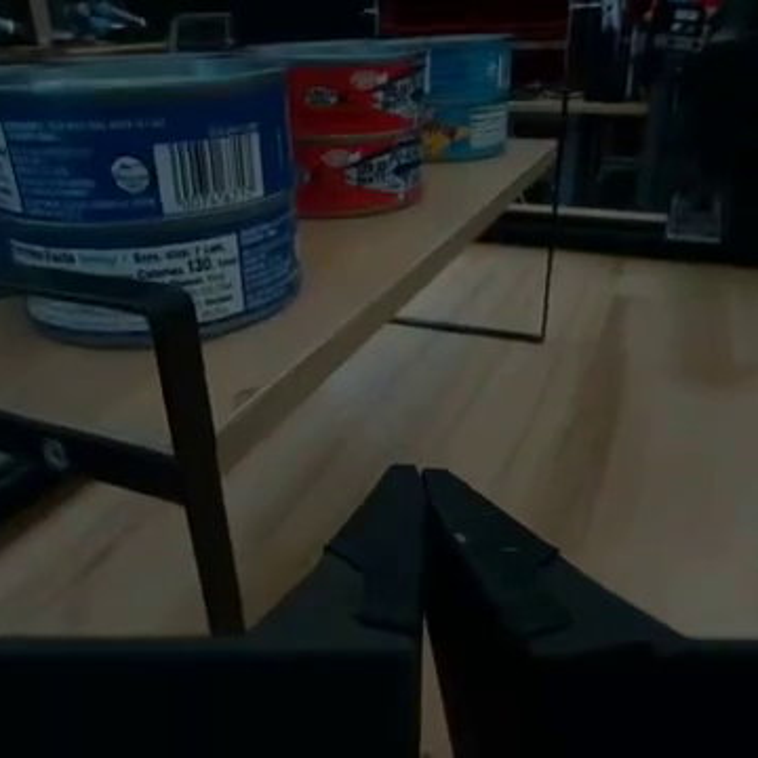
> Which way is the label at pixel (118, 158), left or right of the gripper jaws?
Left
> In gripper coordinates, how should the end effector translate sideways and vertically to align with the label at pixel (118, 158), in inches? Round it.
Left by 3 inches / up by 2 inches
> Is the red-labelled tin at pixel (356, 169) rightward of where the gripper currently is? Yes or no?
No
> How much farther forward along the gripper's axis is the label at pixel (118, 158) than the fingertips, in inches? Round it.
3 inches
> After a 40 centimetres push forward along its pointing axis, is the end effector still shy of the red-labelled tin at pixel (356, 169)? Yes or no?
No
